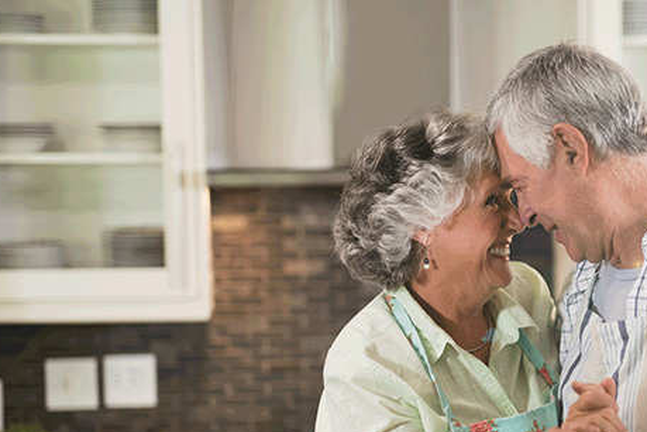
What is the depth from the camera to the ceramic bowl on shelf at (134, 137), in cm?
283.4
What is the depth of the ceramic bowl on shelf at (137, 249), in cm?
286.1
